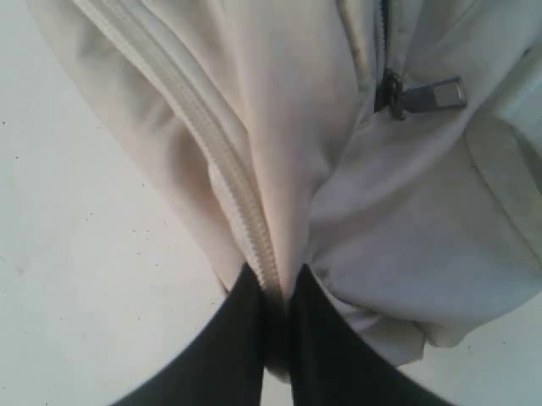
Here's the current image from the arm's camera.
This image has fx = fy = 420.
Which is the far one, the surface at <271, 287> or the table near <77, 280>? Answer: The table near <77, 280>.
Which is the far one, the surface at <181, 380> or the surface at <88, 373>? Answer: The surface at <88, 373>.
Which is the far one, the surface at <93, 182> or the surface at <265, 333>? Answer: The surface at <93, 182>.
